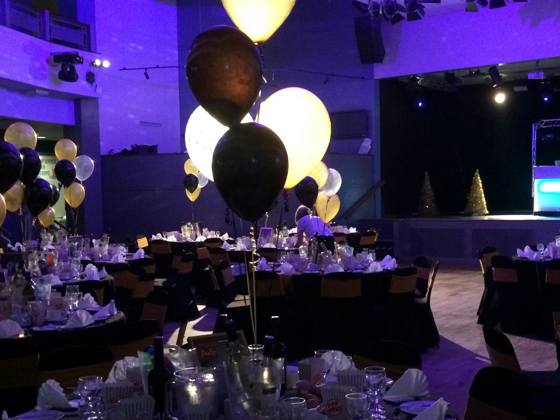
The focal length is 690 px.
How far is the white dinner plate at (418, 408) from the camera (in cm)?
263.9
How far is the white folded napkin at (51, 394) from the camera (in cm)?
274.0
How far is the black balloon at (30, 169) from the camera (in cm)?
718.4
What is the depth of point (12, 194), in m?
6.957
